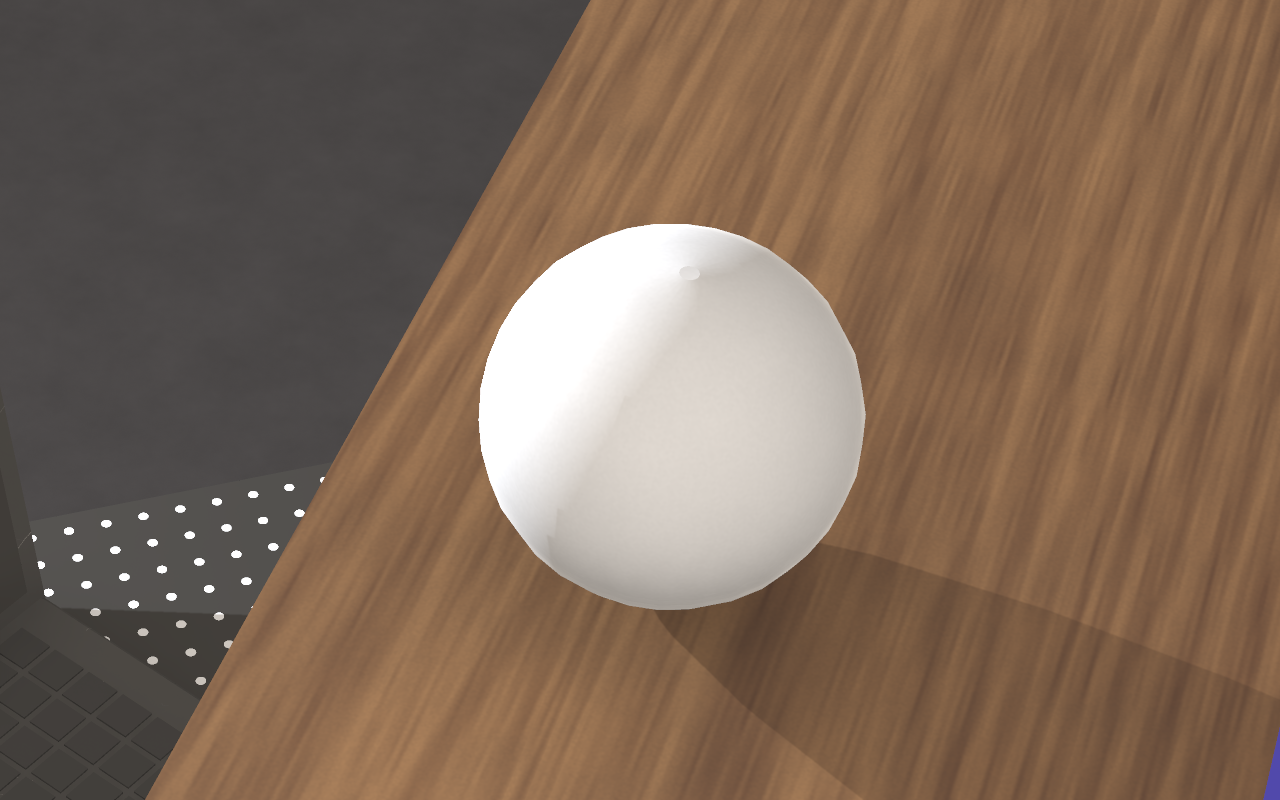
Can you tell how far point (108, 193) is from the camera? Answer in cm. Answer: 287
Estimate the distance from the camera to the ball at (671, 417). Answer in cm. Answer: 53
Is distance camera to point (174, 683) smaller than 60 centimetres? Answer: no
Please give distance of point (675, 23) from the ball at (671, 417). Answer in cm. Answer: 19
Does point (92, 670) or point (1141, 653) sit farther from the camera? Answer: point (92, 670)
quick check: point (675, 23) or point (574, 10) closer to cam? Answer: point (675, 23)
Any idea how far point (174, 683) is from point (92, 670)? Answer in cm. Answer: 3
